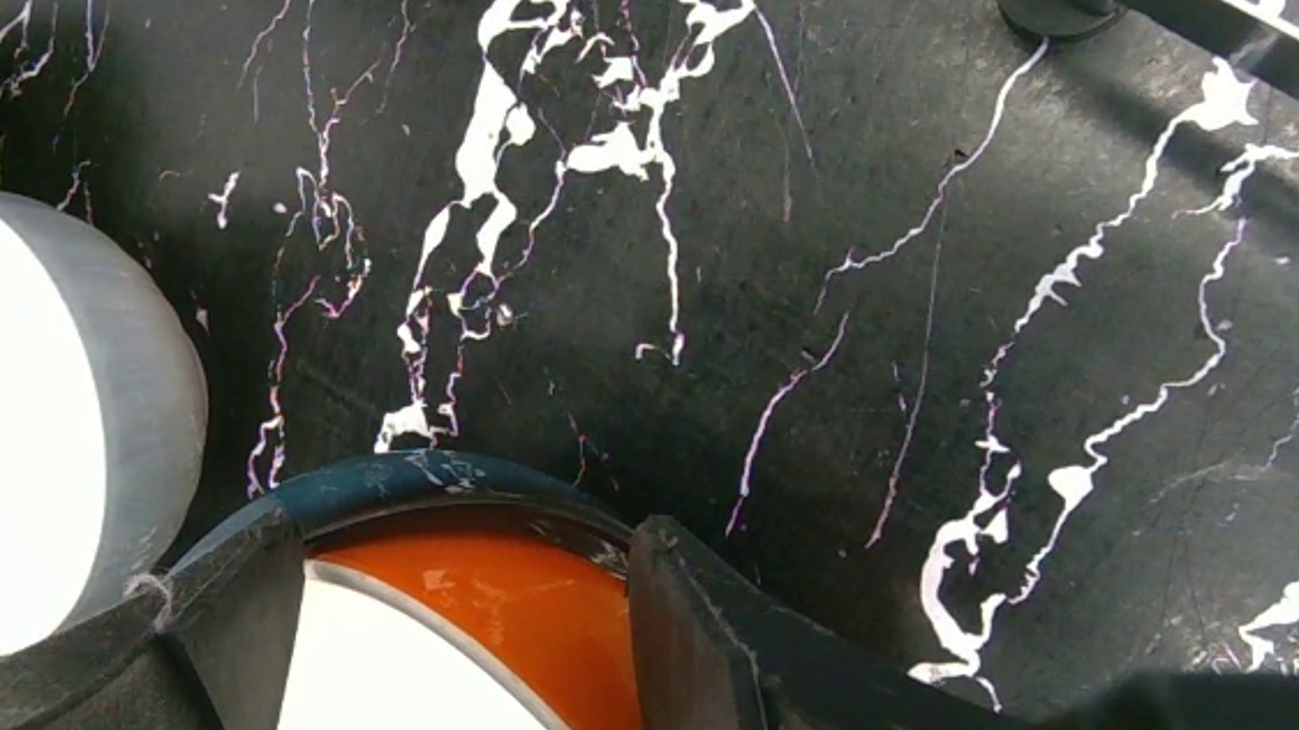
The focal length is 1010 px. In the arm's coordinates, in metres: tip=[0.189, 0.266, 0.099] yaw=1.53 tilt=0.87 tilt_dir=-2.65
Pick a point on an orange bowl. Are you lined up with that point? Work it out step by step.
Orange bowl: at (523, 615)
Where the gripper would land, going straight down: (501, 516)
Error right in the picture ≈ 0.011 m
Error up in the picture ≈ -0.011 m
Picture right, in the arm's axes = (cos(yaw), sin(yaw)) = (cos(1.53), sin(1.53)) = (0.041, 0.999)
Picture up, in the arm's axes = (-sin(yaw), cos(yaw)) = (-0.999, 0.041)
Move = error right × picture right + error up × picture up = 0.011 × (0.041, 0.999) + (-0.011) × (-0.999, 0.041) = (0.011, 0.011) m
New position = tip + move = (0.189, 0.266) + (0.011, 0.011) = (0.200, 0.277) m
Distance to move = √(0.011² + 0.011²) = 0.016 m
Lined up (within 0.02 m)? 0.016 < 0.02, so yes
